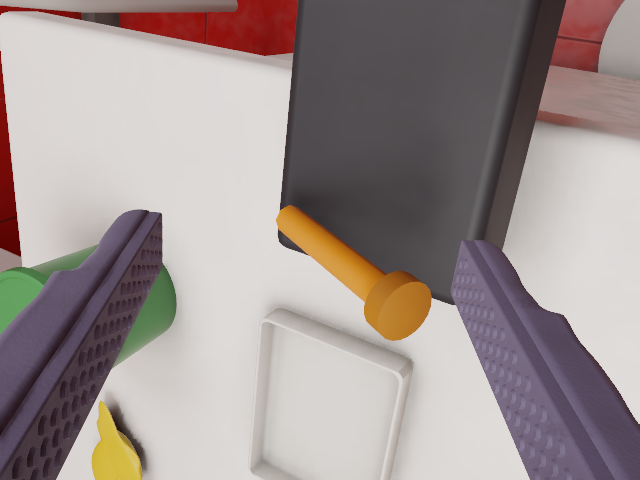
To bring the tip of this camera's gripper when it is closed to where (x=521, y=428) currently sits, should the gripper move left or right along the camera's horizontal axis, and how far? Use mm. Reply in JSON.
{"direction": "right", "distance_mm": 40}

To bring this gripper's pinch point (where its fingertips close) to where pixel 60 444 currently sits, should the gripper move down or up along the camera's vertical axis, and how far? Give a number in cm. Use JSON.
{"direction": "down", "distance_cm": 2.9}

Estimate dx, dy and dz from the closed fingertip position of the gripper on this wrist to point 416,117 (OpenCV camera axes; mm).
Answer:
(49, -63, 127)

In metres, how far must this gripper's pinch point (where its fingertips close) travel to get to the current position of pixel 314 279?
0.290

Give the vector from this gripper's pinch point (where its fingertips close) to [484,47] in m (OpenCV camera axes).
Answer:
(0.076, -0.089, 0.101)

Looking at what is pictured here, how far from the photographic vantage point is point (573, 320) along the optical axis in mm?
369

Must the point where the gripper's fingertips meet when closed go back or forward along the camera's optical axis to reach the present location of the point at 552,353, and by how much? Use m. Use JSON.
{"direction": "back", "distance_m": 0.052}

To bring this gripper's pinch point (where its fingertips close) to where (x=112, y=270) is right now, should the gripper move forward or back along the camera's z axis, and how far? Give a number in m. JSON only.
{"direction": "back", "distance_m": 0.038}

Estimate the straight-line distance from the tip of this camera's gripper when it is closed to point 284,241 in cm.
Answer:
19.1

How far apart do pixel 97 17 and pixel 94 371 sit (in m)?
1.635

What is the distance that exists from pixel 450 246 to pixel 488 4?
0.114 metres

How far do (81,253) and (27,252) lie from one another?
16.5 centimetres

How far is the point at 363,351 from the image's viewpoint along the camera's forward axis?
17.09 inches

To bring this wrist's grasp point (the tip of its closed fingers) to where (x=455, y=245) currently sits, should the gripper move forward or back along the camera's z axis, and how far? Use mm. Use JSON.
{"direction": "forward", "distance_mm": 137}

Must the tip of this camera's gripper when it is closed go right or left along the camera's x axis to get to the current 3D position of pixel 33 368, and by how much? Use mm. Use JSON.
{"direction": "left", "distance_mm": 43}

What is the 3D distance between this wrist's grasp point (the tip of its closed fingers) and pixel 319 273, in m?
0.285

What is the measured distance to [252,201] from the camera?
1.518ft

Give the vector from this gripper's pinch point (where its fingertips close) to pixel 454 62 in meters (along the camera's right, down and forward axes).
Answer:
(0.064, -0.085, 0.110)

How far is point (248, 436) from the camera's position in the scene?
1.799 feet

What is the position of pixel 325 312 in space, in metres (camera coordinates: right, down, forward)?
(0.004, 0.055, 0.461)
